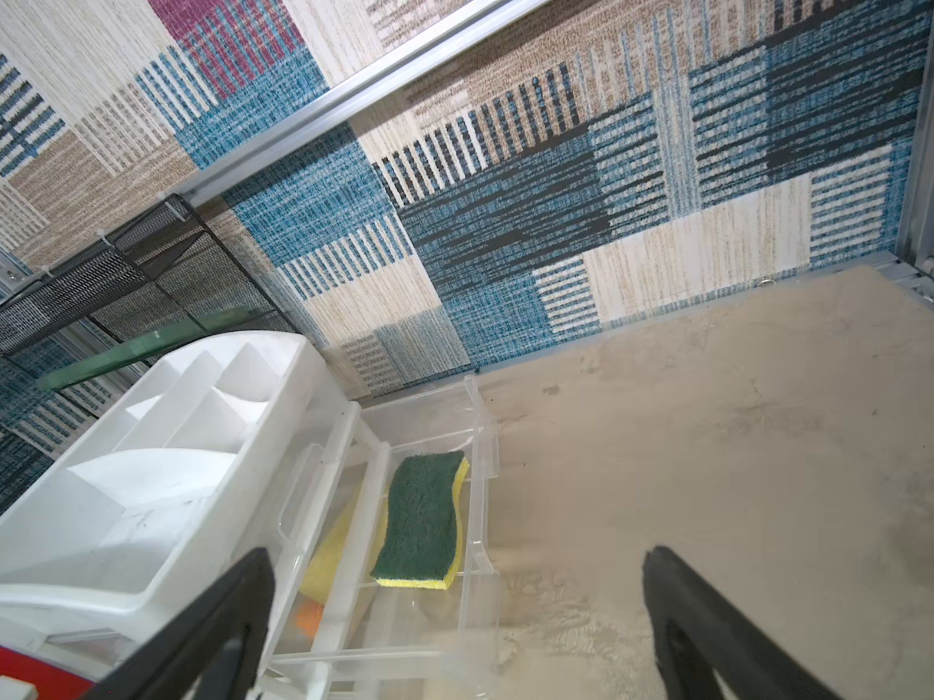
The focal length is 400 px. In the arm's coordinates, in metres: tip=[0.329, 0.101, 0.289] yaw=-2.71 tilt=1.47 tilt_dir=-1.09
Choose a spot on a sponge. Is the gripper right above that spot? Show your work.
Sponge: at (420, 555)
Spot straight below the gripper: below the picture
Error right in the picture ≈ -0.118 m
Error up in the picture ≈ 0.133 m
Picture right, in the arm's axes = (cos(yaw), sin(yaw)) = (cos(-2.71), sin(-2.71)) = (-0.908, -0.418)
Picture up, in the arm's axes = (-sin(yaw), cos(yaw)) = (0.418, -0.908)
Move = error right · picture right + error up · picture up = -0.118 · (-0.908, -0.418) + 0.133 · (0.418, -0.908) = (0.163, -0.071) m
New position = tip + move = (0.329, 0.101) + (0.163, -0.071) = (0.492, 0.030) m
Length of the move = √(0.163² + (-0.071)²) = 0.178 m
Lined up (within 0.02 m)? 0.178 ≥ 0.02, so no
